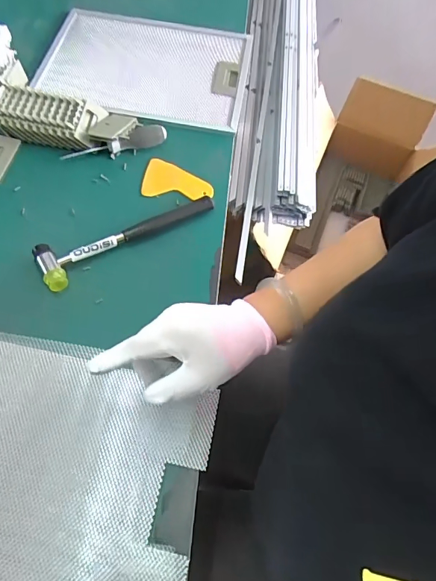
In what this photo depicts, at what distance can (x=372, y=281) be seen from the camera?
0.30 m

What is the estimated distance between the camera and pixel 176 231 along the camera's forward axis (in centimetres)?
57.9

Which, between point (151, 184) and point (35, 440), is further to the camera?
point (151, 184)

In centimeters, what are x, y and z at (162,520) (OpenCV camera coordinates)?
(-5.4, 22.3, 40.9)

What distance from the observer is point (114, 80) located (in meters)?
0.94

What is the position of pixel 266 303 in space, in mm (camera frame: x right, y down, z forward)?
(48, 13, 427)

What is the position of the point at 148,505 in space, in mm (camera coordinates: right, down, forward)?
(-69, 211, 413)

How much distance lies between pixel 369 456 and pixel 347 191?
1.21 m

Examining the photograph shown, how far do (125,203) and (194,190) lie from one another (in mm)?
100

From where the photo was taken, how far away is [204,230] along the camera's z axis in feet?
1.96

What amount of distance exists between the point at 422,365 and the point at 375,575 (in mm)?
111

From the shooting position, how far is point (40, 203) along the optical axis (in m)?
0.57

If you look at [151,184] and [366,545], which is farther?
[151,184]

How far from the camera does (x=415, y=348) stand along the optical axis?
0.823ft

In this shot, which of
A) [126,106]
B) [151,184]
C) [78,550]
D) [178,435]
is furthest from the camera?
[126,106]

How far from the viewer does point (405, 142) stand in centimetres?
128.1

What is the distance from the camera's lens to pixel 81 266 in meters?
0.53

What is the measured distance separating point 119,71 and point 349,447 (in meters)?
0.90

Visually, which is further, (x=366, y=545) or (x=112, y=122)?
(x=112, y=122)

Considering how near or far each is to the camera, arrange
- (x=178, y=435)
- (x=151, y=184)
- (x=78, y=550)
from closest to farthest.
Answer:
(x=78, y=550), (x=178, y=435), (x=151, y=184)

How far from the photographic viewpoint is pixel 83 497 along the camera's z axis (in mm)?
402

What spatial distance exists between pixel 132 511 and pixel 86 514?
0.04 metres

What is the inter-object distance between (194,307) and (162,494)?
18.9cm
